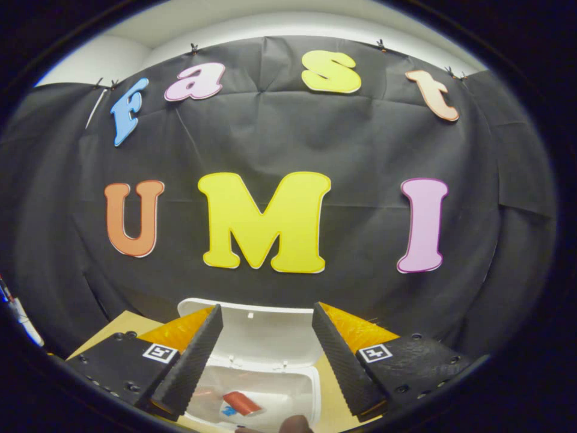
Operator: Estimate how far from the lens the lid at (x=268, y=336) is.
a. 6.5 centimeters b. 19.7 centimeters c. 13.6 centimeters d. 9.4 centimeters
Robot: b
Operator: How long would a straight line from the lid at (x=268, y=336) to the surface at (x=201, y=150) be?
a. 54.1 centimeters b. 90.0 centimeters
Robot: a
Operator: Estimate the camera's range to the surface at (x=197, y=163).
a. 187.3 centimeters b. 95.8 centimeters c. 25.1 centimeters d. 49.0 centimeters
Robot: d
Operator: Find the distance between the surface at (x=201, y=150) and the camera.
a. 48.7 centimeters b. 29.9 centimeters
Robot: a
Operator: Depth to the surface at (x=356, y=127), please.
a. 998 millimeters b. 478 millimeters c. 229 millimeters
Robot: b
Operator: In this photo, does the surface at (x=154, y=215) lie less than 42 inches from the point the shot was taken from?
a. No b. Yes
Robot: b
